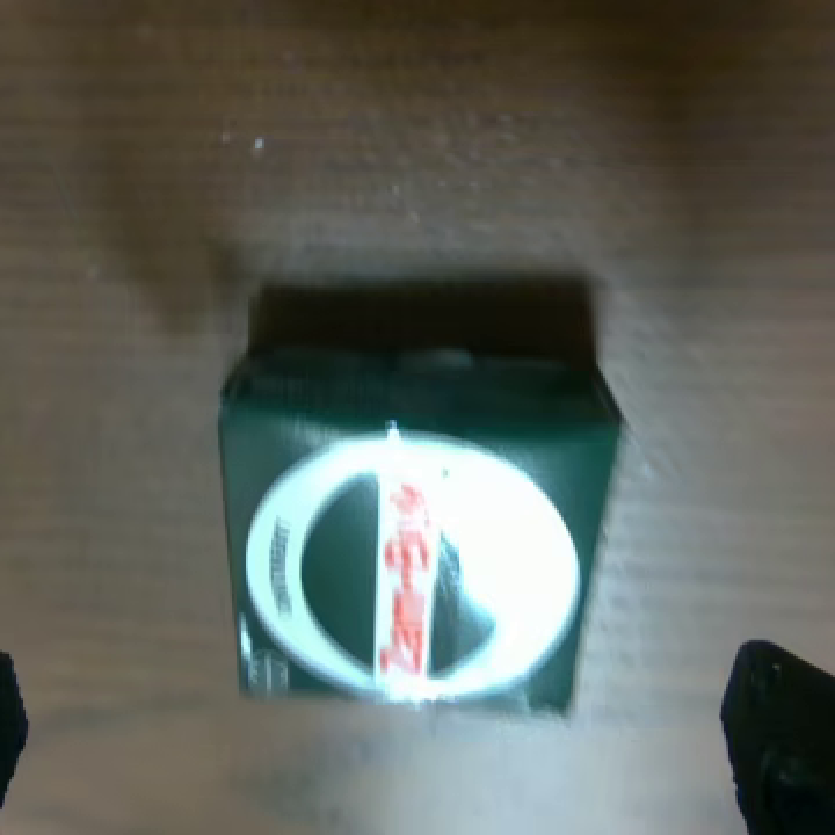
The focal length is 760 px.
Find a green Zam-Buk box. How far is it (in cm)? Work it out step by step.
Position in the image: (423, 460)
Edges: (228, 514), (599, 537)
Size in the image = √((599 - 228)² + (537 - 514)²) = 372 px
Physical size ≈ 5.9 cm
Distance = focal length · physical size / size in the image = 760 · 5.9 / 372 = 12.1 cm
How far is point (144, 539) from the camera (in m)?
0.161
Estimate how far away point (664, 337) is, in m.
0.129
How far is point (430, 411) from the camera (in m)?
0.114
